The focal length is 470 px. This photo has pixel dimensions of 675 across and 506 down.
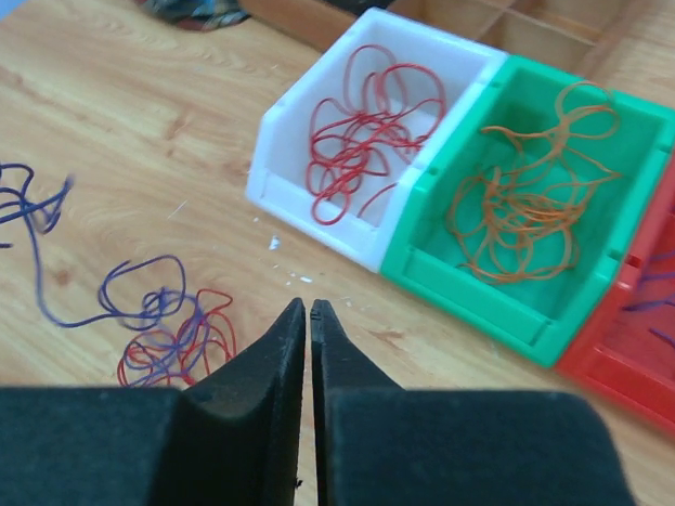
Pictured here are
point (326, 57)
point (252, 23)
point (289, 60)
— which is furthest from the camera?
point (252, 23)

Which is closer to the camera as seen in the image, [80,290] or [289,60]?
[80,290]

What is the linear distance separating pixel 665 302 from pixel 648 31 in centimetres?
29.2

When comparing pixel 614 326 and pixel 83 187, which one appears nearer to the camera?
pixel 614 326

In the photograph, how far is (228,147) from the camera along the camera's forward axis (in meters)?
0.423

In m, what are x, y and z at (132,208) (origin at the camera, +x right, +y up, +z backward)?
(-0.177, 0.038, -0.398)

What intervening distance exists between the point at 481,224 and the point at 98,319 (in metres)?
0.297

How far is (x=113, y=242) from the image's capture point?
38.3cm

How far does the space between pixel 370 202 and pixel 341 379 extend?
29.9 centimetres

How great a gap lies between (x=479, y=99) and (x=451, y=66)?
0.189ft

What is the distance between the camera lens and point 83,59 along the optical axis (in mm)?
502

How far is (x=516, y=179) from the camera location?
0.372 m

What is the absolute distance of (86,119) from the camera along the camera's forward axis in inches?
17.94

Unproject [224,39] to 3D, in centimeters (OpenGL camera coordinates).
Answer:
(-12.2, 23.1, -49.9)

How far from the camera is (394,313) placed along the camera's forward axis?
0.333 m

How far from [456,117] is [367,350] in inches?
6.66

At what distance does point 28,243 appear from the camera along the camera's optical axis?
0.389m

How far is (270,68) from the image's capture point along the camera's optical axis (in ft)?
1.542

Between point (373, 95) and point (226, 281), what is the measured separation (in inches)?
8.21

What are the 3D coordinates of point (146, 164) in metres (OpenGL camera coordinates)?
(-0.174, 0.081, -0.421)

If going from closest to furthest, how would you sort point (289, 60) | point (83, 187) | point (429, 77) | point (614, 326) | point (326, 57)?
point (614, 326) → point (326, 57) → point (429, 77) → point (83, 187) → point (289, 60)

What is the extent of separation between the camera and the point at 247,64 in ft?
1.560

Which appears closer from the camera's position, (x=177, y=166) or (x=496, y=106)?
(x=496, y=106)
